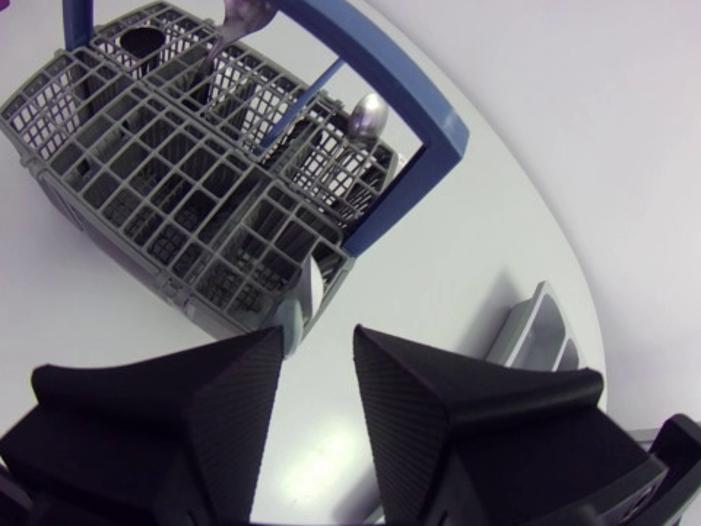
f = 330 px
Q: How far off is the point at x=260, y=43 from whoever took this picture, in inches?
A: 13.3 inches
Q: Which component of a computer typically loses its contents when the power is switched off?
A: Random-access memory (RAM)
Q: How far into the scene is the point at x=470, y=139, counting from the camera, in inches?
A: 18.8 inches
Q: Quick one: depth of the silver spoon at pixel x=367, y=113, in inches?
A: 7.0 inches
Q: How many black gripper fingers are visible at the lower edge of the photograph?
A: There are two black gripper fingers visible.
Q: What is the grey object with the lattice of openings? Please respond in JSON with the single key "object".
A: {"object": "dishwasher cutlery basket"}
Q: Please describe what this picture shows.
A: The picture shows a grey cutlery basket with a blue handle holding several utensils on a white surface, with black gripper fingers in the foreground and part of a grey compartmented tray at the right.
